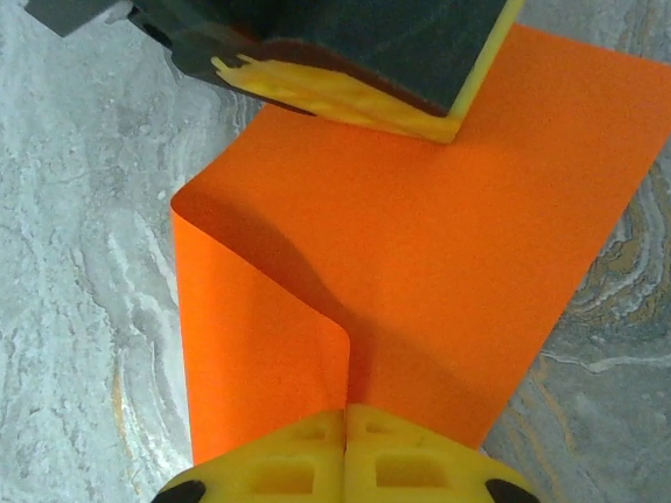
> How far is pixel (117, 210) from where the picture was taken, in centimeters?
13.6 cm
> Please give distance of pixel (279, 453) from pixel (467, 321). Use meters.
0.046 m
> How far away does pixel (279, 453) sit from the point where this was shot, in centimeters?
7.2 cm
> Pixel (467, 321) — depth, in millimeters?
94 mm
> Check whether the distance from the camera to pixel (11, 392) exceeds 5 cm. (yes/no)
yes
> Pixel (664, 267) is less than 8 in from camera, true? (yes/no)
yes
